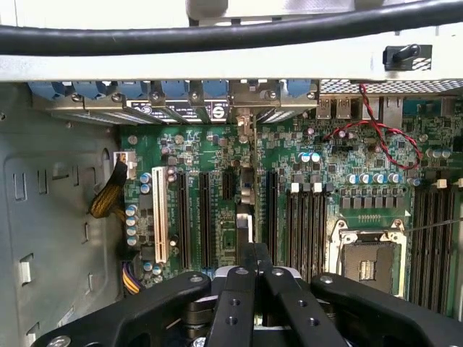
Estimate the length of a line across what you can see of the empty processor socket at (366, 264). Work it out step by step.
Actual span ≈ 5.1 cm
Edges: (341, 261), (391, 267)
Apparent span = √((391 − 341)² + (267 − 261)²) = 50 px
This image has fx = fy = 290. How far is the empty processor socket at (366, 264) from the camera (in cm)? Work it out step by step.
Distance from the camera = focal length × actual span ÷ apparent span = 290 × 5.1 ÷ 50 = 29.6 cm
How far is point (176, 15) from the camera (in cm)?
26.5
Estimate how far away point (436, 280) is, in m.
0.279
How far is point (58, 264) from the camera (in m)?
0.171
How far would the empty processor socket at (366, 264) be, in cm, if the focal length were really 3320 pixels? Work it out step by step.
Distance from the camera = focal length × actual span ÷ apparent span = 3320 × 5.1 ÷ 50 = 338.6 cm
